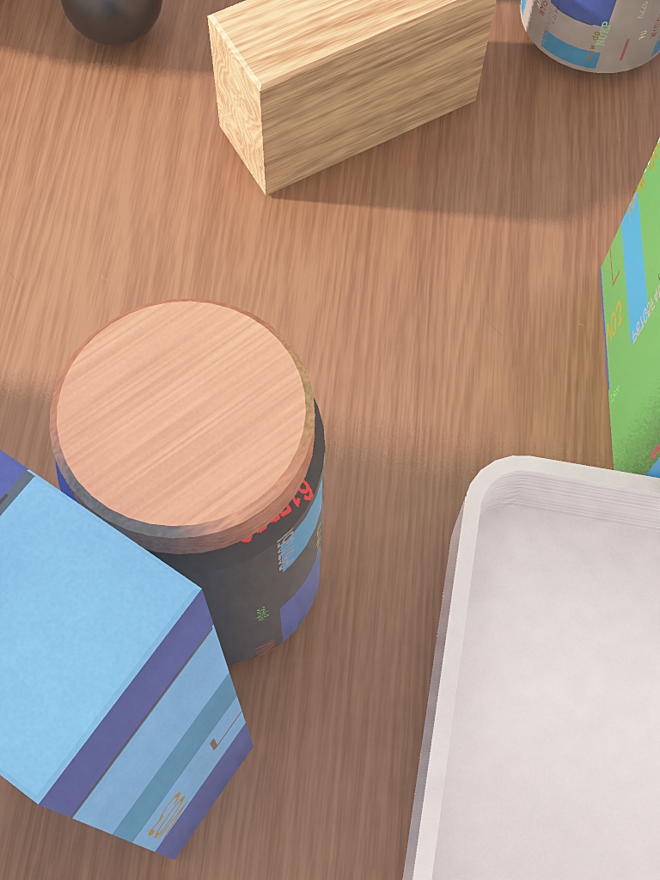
> Depth check: is the jar at (202, 458) in front of the block at (339, 76) from the camera's point of view? (Y/N)
Y.
> Measure the block at (339, 76) to the jar at (202, 458), straight line.
About 0.191 m, straight-line.
> Depth ordering question: point (245, 482) in front of point (540, 198) relative to the camera? (Y/N)
Y.
> Give me the depth of point (15, 87).
0.427 m.
> Which of point (303, 629) and point (216, 358) is at the front, depth-wise?
I'd say point (216, 358).
> Are the camera and point (156, 237) separated by more than 0.2 m? (Y/N)
Y.
> Along the viewing direction, how far away is point (424, 419)?
I'd say 0.372 m.
> Can you measure point (424, 419) to point (245, 482)?
About 0.151 m, straight-line.
